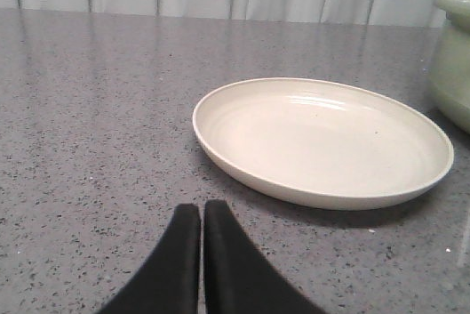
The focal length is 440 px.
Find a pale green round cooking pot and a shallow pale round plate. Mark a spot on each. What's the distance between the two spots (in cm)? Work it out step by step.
Pale green round cooking pot: pixel (462, 68), depth ~ 36.9 cm
Shallow pale round plate: pixel (312, 143), depth ~ 36.6 cm
Offset across the image ~ 13.9 cm
Depth offset = 36.9 - 36.6 = 0.3 cm
Total distance = sqrt(offset across the image**2 + depth offset**2) = sqrt(13.9**2 + 0.3**2) = 13.9 cm
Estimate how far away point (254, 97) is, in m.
0.42
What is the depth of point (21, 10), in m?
0.78
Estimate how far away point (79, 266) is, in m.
0.25
